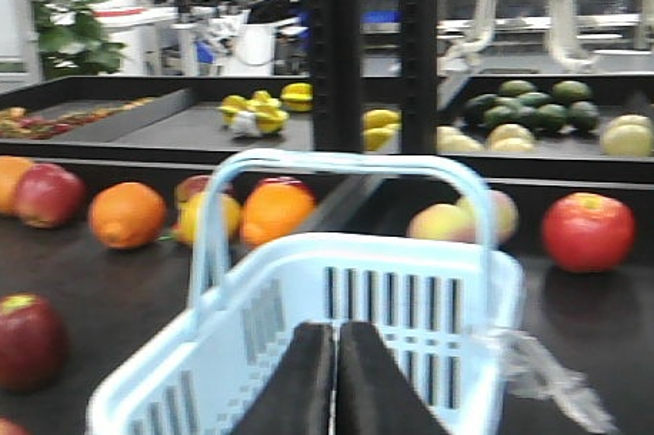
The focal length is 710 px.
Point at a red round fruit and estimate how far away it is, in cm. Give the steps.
Position in the image: (589, 227)
Edges: (588, 193), (588, 271)
Size in the image = 271 - 193 = 78 px
Real size: about 9.1 cm
Depth = focal length * real size / size in the image = 710 * 9.1 / 78 = 82.8 cm
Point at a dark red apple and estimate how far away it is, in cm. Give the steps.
Position in the image: (24, 334)
Edges: (25, 294), (25, 391)
Size in the image = 391 - 294 = 97 px
Real size: about 8.5 cm
Depth = focal length * real size / size in the image = 710 * 8.5 / 97 = 62.2 cm
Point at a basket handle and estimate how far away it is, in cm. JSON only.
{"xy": [212, 248], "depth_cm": 47.5}
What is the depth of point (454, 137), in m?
1.124
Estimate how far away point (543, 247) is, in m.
0.898
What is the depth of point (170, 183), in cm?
110.9
